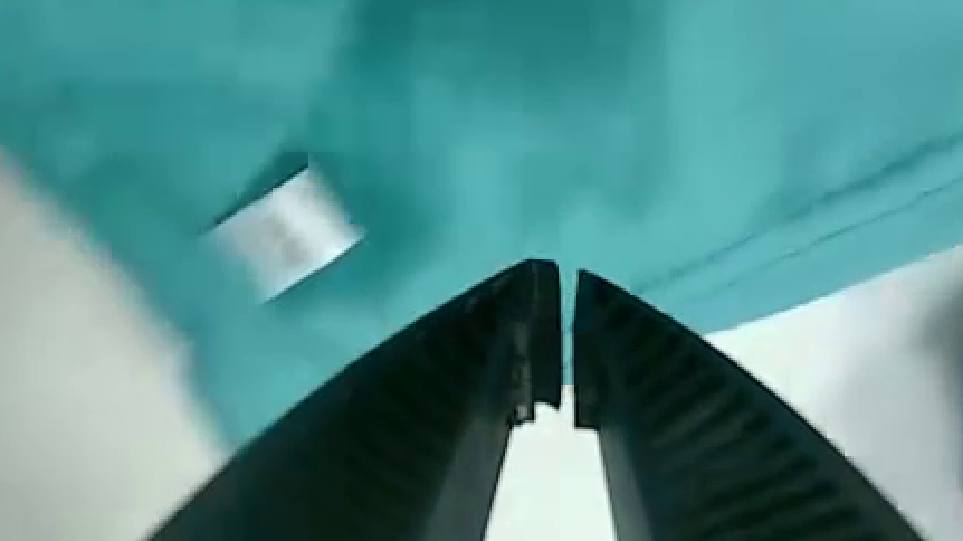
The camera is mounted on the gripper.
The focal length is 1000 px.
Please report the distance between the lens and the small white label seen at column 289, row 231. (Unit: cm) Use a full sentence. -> The distance between the lens and the small white label seen at column 289, row 231 is 17.6 centimetres.
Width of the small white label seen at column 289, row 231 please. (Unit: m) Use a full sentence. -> To grasp the small white label seen at column 289, row 231, the gripper must open about 0.019 metres.
